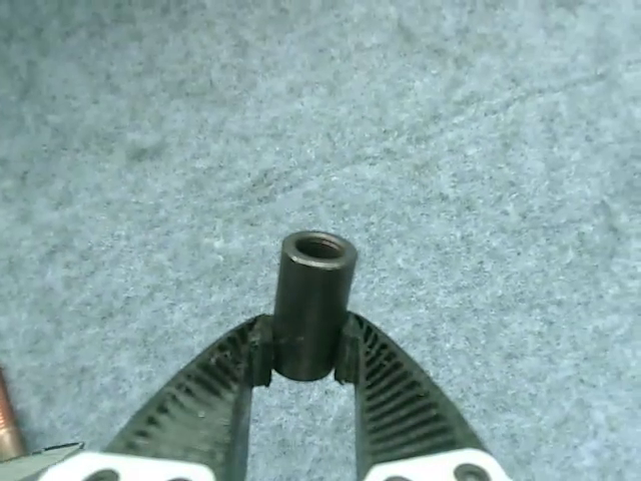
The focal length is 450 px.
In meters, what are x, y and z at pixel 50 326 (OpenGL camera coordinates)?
(-0.114, -0.034, -0.183)

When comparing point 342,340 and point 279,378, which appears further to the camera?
point 279,378

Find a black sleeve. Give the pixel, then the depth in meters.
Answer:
[313, 297], 0.108 meters

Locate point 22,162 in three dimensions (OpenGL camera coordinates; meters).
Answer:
(-0.134, 0.034, -0.196)

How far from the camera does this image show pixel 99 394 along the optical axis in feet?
0.580

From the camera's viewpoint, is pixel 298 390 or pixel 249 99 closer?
pixel 298 390

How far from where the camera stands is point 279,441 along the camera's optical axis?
0.568 ft

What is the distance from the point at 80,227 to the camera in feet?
0.622

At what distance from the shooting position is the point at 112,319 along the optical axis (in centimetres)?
18.2

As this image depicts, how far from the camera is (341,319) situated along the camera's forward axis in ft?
0.376

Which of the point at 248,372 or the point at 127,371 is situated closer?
the point at 248,372

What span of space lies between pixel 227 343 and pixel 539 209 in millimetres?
140

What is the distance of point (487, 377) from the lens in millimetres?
175

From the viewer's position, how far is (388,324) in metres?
0.179

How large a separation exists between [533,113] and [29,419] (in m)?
0.240

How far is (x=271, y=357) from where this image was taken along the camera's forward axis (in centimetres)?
11.6

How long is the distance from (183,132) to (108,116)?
1.35 inches

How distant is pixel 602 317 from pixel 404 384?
0.396 ft
